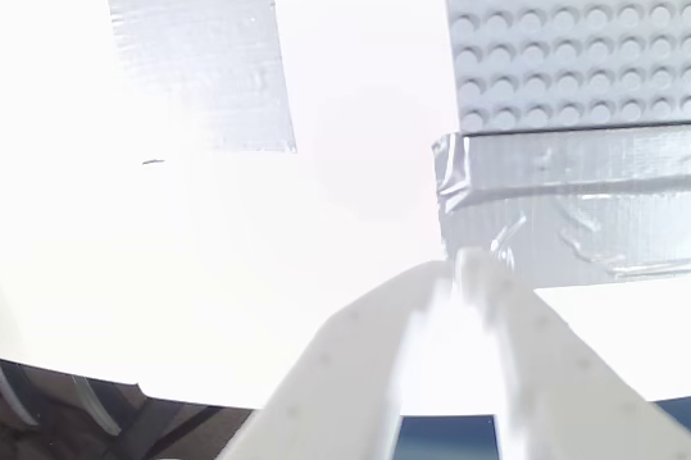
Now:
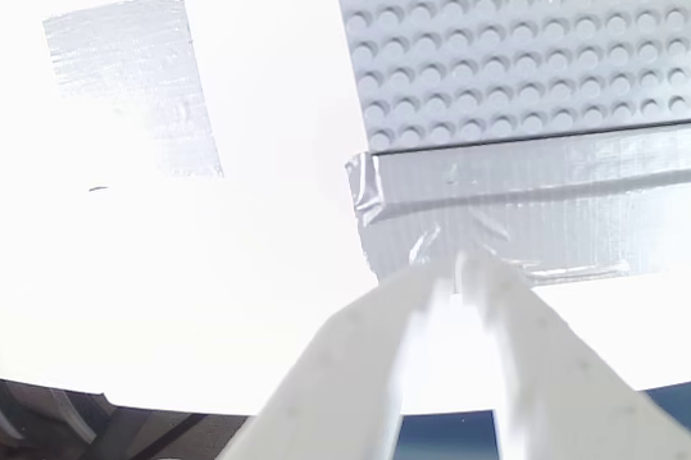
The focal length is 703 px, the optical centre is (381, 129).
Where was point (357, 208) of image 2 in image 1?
[440, 193]
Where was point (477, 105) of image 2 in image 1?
[578, 88]
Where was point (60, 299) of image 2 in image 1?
[95, 281]
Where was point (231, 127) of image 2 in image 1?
[310, 99]
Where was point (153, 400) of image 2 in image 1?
[187, 393]
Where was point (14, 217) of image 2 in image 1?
[51, 189]
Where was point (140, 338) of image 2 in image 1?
[181, 327]
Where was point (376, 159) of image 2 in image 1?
[467, 141]
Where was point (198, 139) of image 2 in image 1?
[271, 110]
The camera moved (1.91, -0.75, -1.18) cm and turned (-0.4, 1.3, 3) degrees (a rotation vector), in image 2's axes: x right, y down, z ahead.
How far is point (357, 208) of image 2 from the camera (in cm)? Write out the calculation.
Same point in image 1: (440, 193)
Lens distortion: small
Corrected for the turn = (440, 193) rotated by (0.4, -1.3, -3) degrees = (427, 185)
Disparity in x = 427 - 357 = 70 px
Pixels from centre = 427 - 381 = 46 px
Depth = (focal length × move right - pixels from centre × move ahead) / disparity = (703 × 1.91 - 46 × (-1.18)) / 70 = (1342.73 - (-54.28)) / 70 = 1397.01 / 70 = 20.0 cm
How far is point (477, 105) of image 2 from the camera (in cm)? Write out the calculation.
Same point in image 1: (578, 88)
Lens distortion: too large to triangulate
Estimated depth ≈ 17.7 cm
